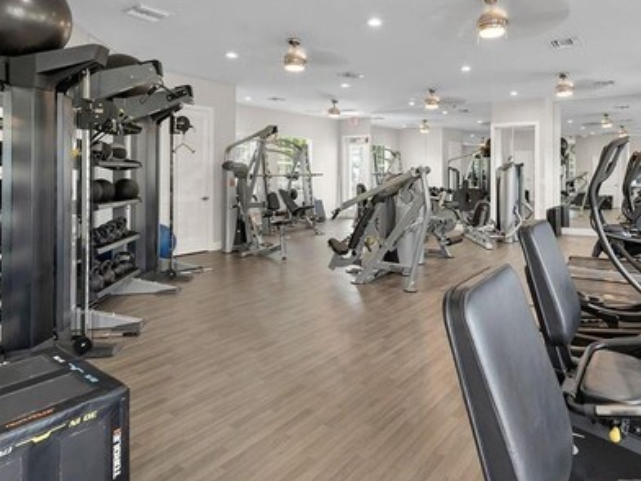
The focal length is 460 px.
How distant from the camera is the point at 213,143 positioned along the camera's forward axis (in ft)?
26.0

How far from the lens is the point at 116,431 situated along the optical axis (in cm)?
175

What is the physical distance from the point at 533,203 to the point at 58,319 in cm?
841

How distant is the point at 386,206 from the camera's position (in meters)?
5.73

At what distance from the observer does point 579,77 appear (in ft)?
22.0

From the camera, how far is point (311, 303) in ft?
15.1

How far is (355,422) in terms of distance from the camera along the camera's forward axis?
2301 millimetres

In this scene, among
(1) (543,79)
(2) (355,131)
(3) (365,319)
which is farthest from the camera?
(2) (355,131)

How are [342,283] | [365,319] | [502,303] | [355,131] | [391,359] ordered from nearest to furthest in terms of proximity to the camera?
[502,303], [391,359], [365,319], [342,283], [355,131]

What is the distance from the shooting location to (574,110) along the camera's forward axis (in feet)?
32.4

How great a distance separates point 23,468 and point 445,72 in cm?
679

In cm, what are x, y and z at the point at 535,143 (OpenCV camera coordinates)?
(440, -199, 868)

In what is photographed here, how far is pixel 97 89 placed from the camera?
3.61 m

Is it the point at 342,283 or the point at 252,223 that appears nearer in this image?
the point at 342,283

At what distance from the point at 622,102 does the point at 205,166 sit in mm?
8431

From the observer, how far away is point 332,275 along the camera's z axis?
5898 millimetres

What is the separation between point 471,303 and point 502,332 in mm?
128

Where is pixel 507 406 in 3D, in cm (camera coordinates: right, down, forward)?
(30, 26, 70)

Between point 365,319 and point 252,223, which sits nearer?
point 365,319

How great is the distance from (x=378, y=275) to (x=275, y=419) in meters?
3.50

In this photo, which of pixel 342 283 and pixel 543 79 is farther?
pixel 543 79

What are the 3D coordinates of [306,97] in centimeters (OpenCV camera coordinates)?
(-22, -292, 934)

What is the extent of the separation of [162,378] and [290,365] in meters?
0.75
